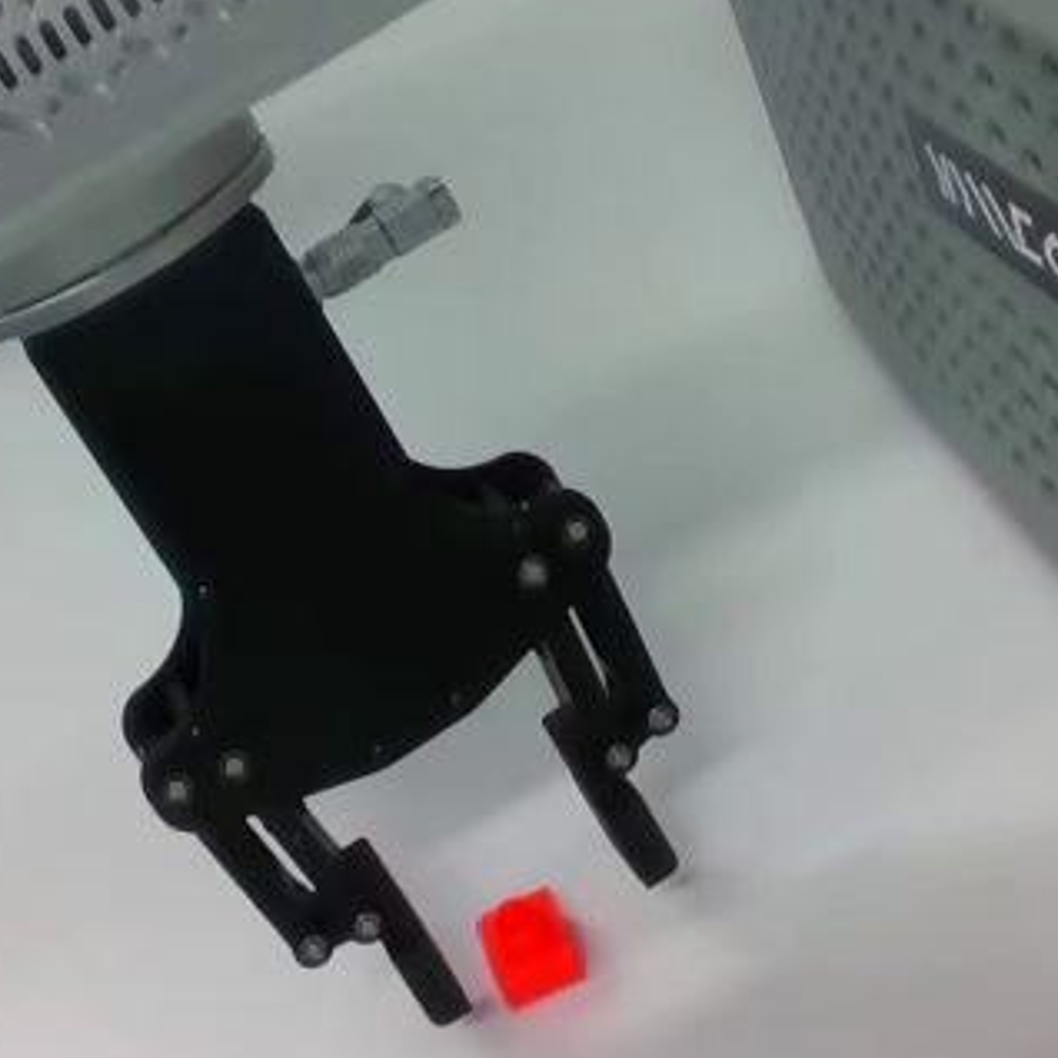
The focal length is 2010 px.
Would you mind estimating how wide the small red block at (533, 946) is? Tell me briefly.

Looks like 0.018m.

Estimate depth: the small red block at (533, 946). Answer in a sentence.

It's roughly 0.370m from the lens.

